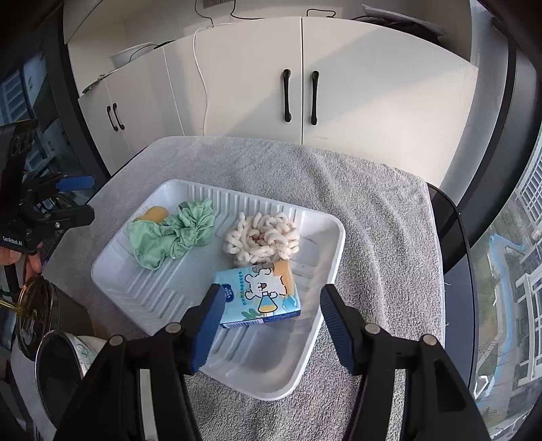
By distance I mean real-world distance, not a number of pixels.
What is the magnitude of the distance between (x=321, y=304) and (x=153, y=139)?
0.800 m

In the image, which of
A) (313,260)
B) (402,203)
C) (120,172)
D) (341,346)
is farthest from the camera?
(120,172)

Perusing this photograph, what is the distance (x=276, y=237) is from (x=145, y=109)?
70.0 cm

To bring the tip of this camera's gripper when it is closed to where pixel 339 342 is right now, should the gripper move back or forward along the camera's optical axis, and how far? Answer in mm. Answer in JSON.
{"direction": "back", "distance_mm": 49}

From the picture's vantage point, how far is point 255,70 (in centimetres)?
35.7

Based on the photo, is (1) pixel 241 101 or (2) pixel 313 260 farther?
(1) pixel 241 101

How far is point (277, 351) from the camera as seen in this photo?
0.549 ft

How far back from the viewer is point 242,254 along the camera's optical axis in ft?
0.654

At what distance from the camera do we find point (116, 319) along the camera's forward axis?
185 millimetres

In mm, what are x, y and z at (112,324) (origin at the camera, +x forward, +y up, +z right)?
(181, -108, -194)

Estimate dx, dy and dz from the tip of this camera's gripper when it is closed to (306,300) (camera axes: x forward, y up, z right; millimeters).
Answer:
(62, -25, 33)

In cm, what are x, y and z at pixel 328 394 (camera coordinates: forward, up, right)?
(13.9, -14.0, 5.0)

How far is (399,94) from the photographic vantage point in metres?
0.286

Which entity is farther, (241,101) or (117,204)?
(241,101)

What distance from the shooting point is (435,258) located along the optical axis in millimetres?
214

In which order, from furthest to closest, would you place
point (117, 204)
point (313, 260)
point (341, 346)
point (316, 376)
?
point (117, 204)
point (313, 260)
point (316, 376)
point (341, 346)

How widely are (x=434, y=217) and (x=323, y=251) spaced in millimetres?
216

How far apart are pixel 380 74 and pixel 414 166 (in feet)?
0.751

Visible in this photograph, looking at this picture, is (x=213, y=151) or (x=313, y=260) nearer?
(x=313, y=260)

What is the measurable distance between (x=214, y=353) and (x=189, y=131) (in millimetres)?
617

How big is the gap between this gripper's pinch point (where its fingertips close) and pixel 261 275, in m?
0.059

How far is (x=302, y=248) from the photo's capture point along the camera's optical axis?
239mm

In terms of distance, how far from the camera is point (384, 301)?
187 millimetres

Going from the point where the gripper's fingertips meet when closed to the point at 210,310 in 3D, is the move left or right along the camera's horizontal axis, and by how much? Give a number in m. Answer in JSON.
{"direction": "left", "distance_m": 0.030}

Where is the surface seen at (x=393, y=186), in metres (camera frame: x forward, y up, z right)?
(0.305, 0.084, 0.209)

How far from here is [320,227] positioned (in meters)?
0.235

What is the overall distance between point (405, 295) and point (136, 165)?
581 millimetres
